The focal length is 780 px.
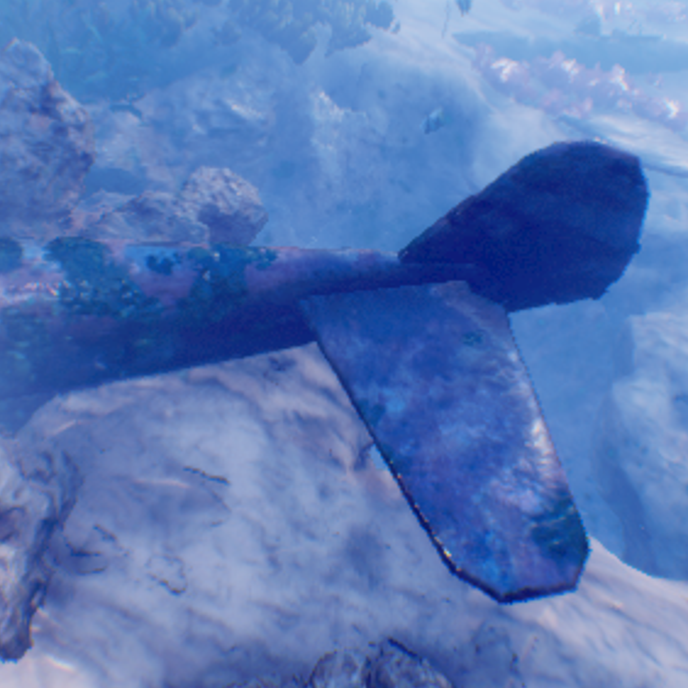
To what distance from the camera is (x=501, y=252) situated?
6266mm

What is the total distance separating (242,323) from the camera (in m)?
6.05

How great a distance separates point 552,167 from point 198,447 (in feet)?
11.4

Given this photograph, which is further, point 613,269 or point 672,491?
point 672,491

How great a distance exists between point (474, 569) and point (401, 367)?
1514mm

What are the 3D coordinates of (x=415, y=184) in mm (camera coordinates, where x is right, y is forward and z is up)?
(1457, 15428, 3294)

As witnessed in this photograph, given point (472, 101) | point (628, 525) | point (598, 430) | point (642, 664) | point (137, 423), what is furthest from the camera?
point (472, 101)

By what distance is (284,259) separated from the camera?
5889mm

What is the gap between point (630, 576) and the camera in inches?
266

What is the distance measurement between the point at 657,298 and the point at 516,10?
11.4 meters

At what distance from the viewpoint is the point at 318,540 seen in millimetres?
6070

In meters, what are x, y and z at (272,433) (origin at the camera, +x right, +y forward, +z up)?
(-0.58, 6.53, -0.68)

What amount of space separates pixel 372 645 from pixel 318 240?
32.4ft

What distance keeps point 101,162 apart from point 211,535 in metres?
5.80

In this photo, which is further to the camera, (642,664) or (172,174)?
(172,174)

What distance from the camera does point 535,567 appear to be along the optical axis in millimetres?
4790

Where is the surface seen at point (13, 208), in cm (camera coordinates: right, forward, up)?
(-290, 678, 122)

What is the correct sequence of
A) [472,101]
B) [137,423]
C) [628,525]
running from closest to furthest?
[137,423]
[628,525]
[472,101]

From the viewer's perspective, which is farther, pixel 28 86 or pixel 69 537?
pixel 28 86

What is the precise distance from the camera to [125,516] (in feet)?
19.8

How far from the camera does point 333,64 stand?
1420 cm

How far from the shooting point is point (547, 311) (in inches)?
560

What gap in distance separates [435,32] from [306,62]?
5088mm
